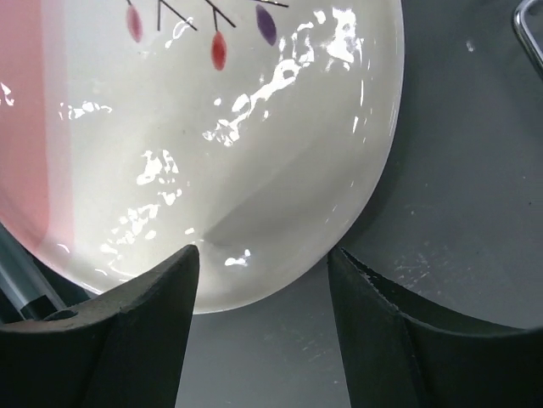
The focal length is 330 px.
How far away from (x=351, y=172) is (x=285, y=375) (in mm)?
110

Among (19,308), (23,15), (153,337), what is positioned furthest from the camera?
(19,308)

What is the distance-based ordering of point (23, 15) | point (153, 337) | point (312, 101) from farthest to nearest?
point (23, 15)
point (312, 101)
point (153, 337)

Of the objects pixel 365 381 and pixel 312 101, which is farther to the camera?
pixel 312 101

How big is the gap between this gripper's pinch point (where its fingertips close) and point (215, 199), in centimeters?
3.2

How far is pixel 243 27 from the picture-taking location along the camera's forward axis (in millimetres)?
135

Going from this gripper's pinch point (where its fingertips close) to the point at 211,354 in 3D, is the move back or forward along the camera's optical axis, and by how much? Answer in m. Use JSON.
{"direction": "forward", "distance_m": 0.031}

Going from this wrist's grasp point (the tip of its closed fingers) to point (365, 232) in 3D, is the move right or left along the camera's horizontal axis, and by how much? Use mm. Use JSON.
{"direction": "right", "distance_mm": 47}

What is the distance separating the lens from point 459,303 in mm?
148

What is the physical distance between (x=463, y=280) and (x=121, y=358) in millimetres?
139

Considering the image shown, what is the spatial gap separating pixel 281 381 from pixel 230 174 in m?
0.111

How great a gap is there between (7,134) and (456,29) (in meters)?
0.211

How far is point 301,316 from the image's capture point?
6.50 inches

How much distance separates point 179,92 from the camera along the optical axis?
5.76 inches

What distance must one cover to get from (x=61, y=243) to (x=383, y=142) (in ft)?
0.534

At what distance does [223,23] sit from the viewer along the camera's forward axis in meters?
0.137

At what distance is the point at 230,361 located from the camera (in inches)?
7.01

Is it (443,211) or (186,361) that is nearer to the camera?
(443,211)

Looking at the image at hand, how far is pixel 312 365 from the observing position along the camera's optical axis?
0.551 feet

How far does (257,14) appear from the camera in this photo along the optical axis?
0.134 m

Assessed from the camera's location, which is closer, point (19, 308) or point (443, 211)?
point (443, 211)

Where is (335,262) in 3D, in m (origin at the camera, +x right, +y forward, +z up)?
(0.026, 0.132, -0.022)

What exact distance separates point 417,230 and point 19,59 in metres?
0.202

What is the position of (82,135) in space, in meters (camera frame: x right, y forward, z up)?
(-0.092, 0.160, 0.035)

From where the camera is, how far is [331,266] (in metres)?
0.140

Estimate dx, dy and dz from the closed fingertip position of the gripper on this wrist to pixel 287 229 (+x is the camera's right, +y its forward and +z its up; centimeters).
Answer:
(1.1, -0.2, 1.0)

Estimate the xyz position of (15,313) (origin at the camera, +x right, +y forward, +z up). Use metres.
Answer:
(-0.157, 0.202, -0.065)
